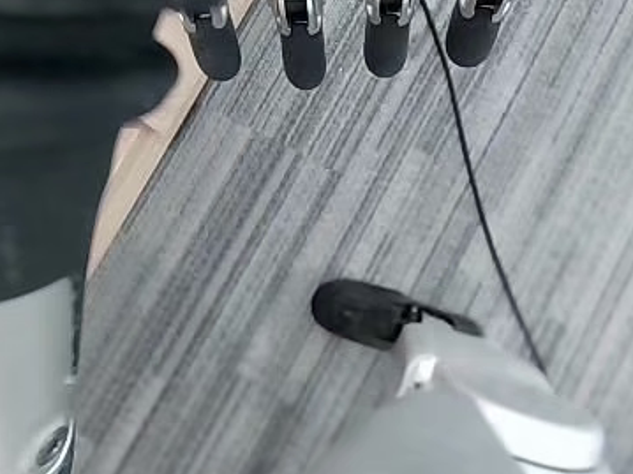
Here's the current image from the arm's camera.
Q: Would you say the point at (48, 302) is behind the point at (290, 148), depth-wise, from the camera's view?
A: no
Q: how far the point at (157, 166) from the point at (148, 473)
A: 34.5cm
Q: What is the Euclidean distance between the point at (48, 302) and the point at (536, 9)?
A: 70.3cm
